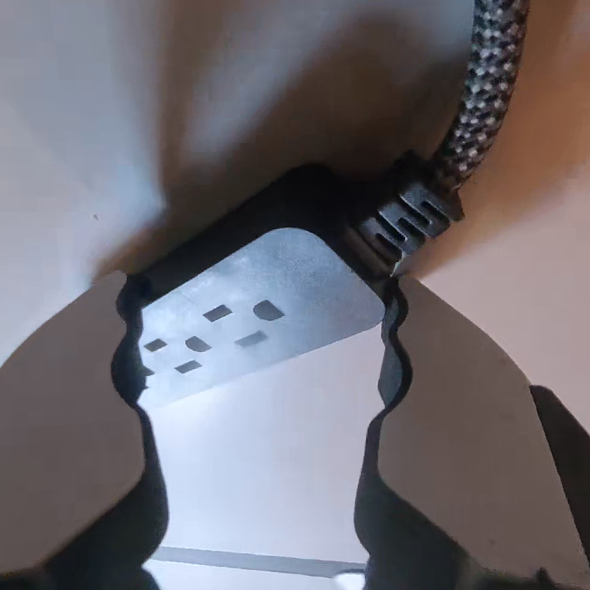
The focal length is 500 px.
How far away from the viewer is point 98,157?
0.130m

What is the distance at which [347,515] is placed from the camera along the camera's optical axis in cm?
29.4

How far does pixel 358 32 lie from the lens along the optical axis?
99 mm

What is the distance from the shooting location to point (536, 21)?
9.4 centimetres

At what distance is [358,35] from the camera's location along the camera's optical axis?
3.93 inches

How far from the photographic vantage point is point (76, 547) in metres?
0.061

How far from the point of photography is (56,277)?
0.170m

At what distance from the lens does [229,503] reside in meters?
0.315

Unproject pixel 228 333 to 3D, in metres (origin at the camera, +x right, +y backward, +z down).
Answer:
(-0.019, -0.136, 0.011)

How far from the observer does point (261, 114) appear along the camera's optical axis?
11.5 cm
